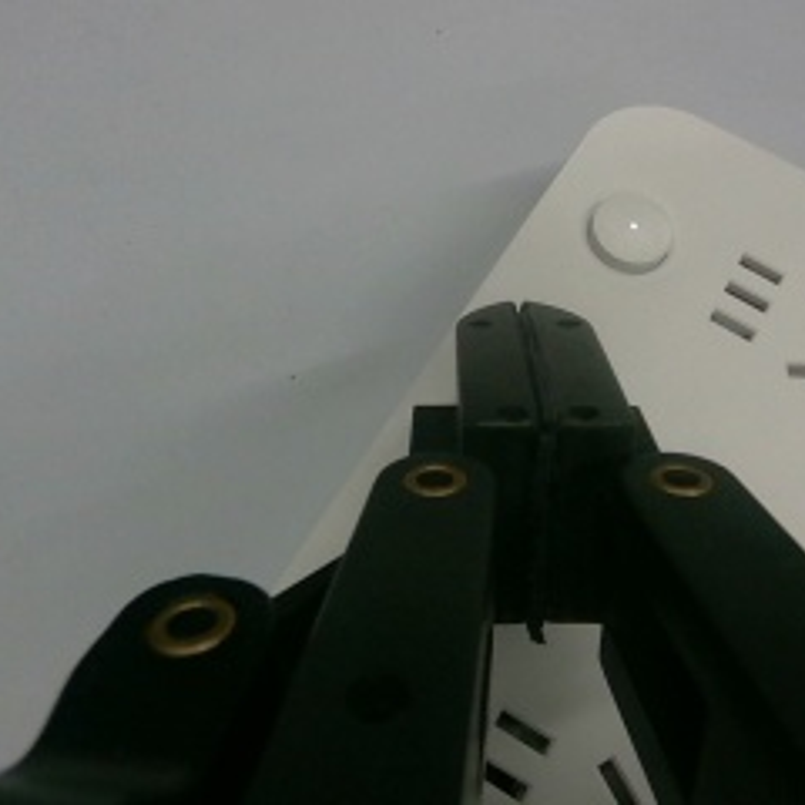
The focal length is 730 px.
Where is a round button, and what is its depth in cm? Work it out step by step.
Pixel: (632, 229)
Edges: (588, 234), (672, 234)
Apparent size = 672 − 588 = 84 px
Actual size ≈ 1.5 cm
Depth = focal length × actual size / apparent size = 730 × 1.5 / 84 = 13.0 cm
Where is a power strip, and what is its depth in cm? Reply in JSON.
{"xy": [739, 276], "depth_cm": 12.5}
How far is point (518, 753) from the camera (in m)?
0.10
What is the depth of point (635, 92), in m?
0.18
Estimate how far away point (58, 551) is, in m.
0.13
